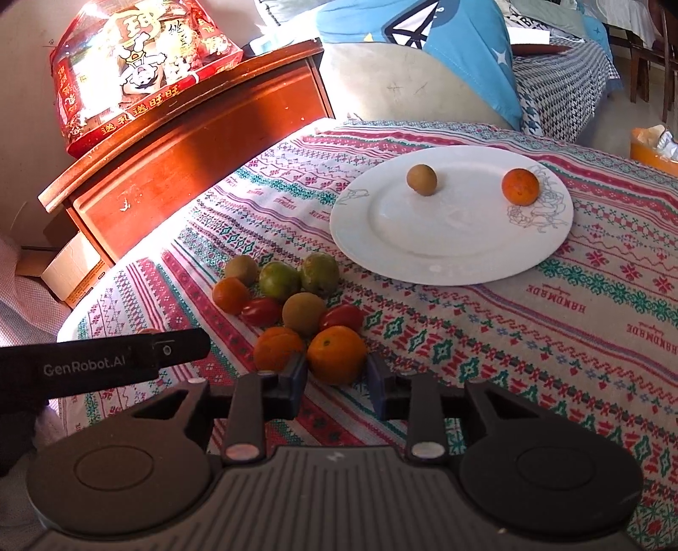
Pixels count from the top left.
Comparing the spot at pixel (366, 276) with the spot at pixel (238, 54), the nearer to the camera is the spot at pixel (366, 276).
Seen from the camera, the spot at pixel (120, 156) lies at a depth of 31.8 cm.
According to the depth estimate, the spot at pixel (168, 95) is 47.1 cm from the camera.
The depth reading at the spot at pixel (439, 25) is 26.5 cm.
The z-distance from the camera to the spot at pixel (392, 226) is 24.4 cm.
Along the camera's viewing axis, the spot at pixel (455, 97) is 33.1 cm out.
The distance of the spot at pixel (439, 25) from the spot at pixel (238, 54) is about 42.8 cm.
